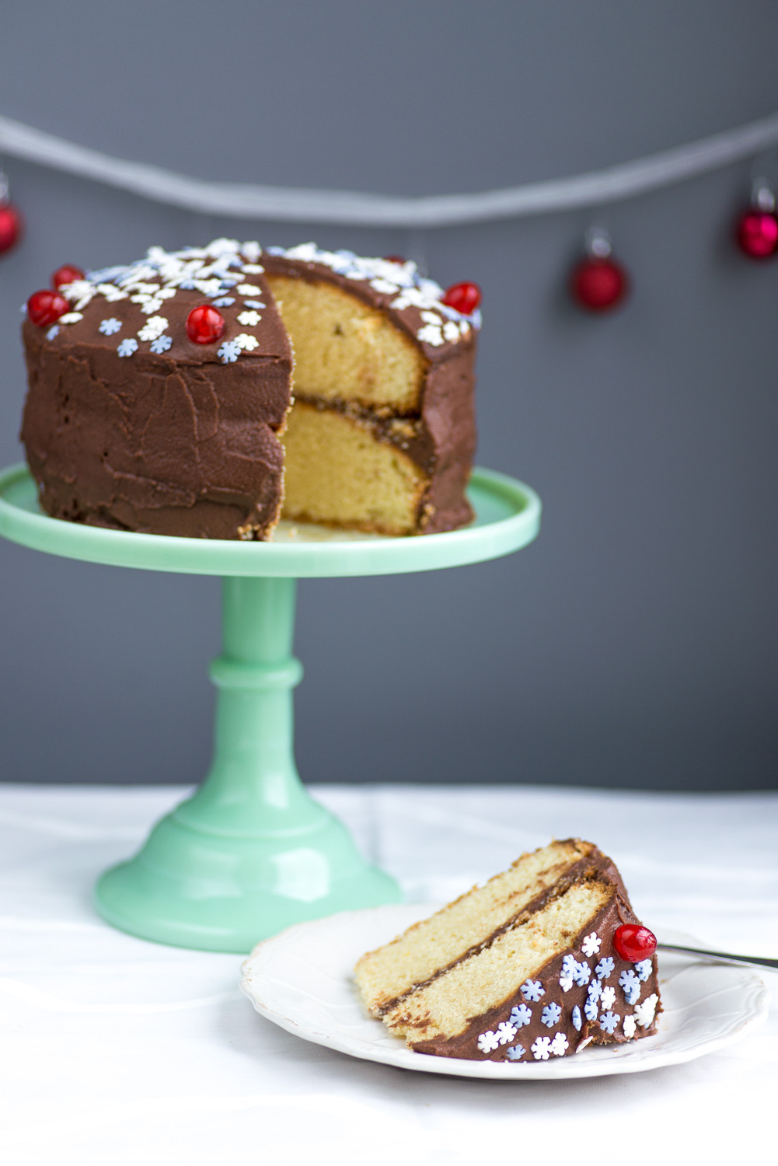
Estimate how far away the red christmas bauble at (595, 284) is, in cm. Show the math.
Opposite edges: (570, 284), (627, 284)
Physical size ≈ 2.8 cm
Size in pixels = 627 − 570 = 57 px
Focal length ≈ 3230 px
Depth = focal length × physical size / size in pixels = 3230 × 2.8 / 57 = 158.7 cm
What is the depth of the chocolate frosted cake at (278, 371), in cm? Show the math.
Opposite edges: (28, 383), (474, 394)
Physical size ≈ 19.2 cm
Size in pixels = √((474 − 28)² + (394 − 383)²) = 446 px
Depth = focal length × physical size / size in pixels = 3230 × 19.2 / 446 = 139.0 cm
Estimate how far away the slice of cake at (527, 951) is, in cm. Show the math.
Opposite edges: (355, 966), (655, 964)
Physical size ≈ 11.8 cm
Size in pixels = √((655 − 355)² + (966 − 964)²) = 300 px
Depth = focal length × physical size / size in pixels = 3230 × 11.8 / 300 = 127.0 cm
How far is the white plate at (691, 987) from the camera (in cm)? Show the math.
Opposite edges: (249, 954), (725, 1047)
Physical size ≈ 19.4 cm
Size in pixels = √((725 − 249)² + (1047 − 954)²) = 485 px
Depth = focal length × physical size / size in pixels = 3230 × 19.4 / 485 = 129.2 cm
